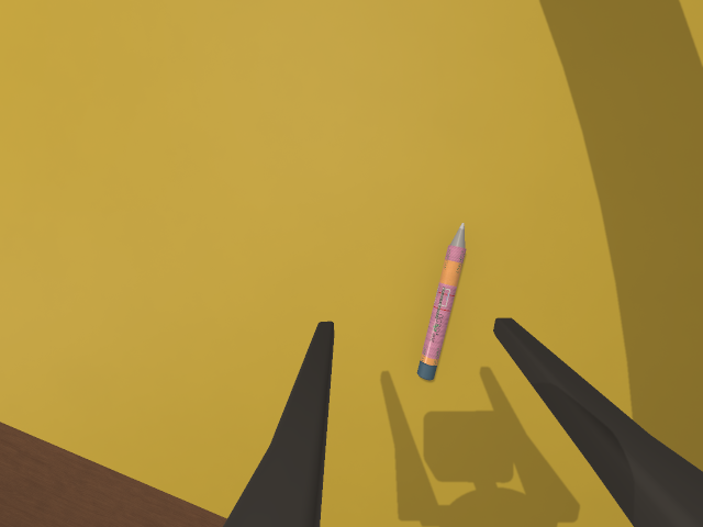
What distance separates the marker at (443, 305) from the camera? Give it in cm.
22
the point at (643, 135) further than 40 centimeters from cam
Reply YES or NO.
NO.
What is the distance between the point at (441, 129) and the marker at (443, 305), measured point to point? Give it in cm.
13
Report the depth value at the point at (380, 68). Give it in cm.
23
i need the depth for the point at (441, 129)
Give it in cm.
22
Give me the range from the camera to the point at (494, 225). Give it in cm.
22
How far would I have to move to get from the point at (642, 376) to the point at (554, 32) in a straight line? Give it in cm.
25
